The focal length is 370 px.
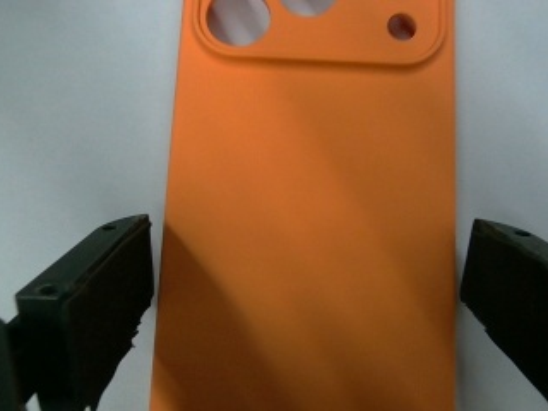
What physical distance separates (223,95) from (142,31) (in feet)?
0.159

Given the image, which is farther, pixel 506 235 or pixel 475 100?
pixel 475 100

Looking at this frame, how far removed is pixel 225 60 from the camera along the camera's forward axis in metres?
0.088

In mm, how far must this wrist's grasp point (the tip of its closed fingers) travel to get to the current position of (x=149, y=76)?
65

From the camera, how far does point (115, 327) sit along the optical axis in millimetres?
68

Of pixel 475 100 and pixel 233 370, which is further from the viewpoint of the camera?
pixel 475 100

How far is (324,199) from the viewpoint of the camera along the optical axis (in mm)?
84

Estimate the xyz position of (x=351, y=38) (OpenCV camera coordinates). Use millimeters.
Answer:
(18, -39, 87)

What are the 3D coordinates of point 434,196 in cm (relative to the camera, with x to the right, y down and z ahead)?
(3.6, -0.2, 8.4)

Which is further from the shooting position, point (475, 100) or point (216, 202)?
point (475, 100)

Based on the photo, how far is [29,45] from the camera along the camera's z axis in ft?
0.375

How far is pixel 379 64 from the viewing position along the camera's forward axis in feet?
0.284

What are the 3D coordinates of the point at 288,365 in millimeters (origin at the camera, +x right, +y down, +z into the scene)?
(3, 35, 80)

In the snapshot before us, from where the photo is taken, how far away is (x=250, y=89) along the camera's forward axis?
87mm

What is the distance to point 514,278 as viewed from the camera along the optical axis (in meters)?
0.071

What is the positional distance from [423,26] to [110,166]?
3.63 inches

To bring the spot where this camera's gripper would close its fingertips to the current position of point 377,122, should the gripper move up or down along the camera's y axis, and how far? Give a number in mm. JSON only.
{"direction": "up", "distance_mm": 26}

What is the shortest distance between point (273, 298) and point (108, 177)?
0.206ft

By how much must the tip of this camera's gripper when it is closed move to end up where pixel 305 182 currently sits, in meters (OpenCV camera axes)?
(-0.001, -0.012, -0.028)

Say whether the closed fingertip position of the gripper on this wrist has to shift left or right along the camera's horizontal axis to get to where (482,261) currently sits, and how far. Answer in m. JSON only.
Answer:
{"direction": "right", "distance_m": 0.036}

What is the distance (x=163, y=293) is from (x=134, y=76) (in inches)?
2.70

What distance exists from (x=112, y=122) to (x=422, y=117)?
87mm

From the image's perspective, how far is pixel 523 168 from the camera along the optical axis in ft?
0.358

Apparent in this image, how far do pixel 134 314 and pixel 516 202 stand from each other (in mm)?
106

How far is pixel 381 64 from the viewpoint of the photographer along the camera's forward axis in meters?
0.087
